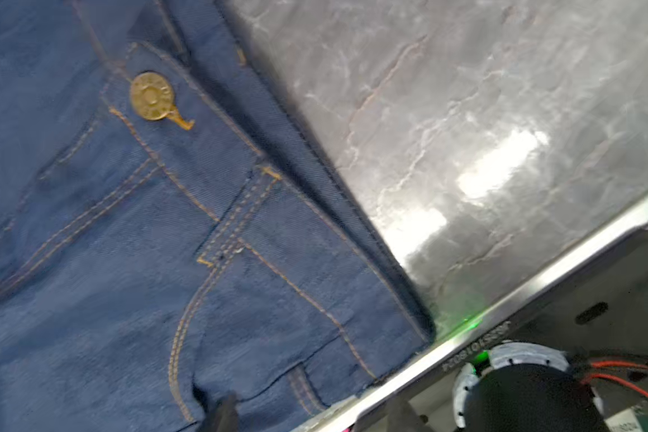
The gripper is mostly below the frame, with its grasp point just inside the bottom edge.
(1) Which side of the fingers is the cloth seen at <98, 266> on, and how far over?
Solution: left by 4 in
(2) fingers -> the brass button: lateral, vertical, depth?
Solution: left by 3 in / up by 2 in / forward by 5 in
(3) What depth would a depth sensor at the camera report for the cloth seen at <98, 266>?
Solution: about 8 in
